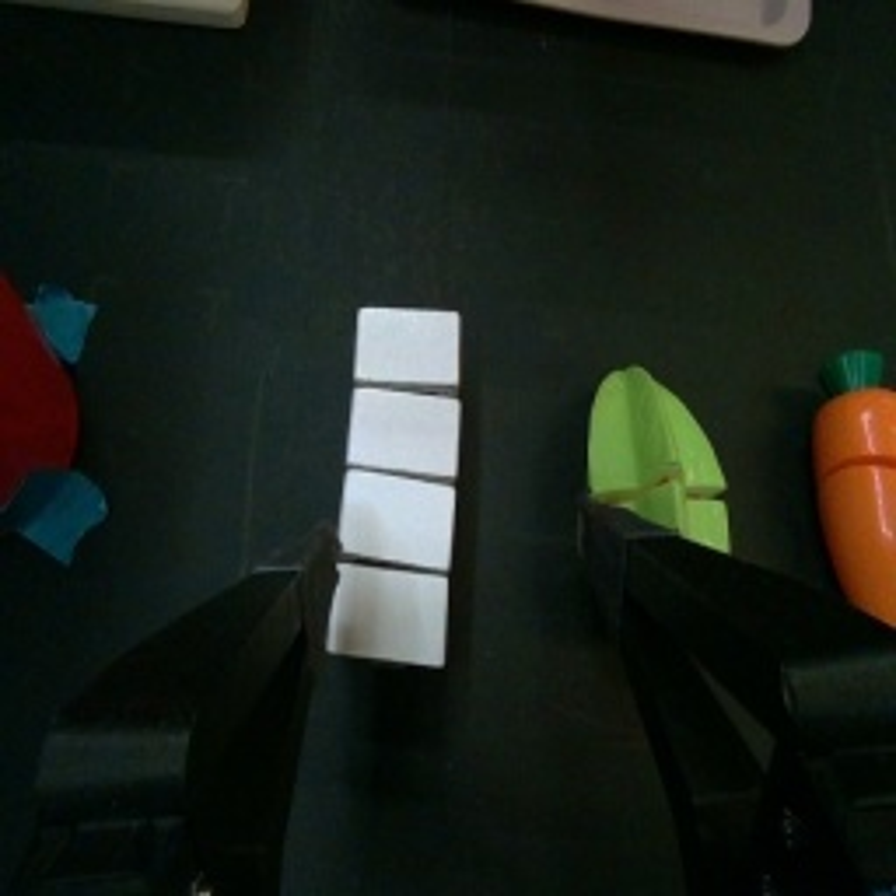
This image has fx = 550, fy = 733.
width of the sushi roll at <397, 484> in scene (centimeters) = 3
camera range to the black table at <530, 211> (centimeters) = 22
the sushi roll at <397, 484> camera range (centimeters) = 17
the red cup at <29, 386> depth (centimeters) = 16
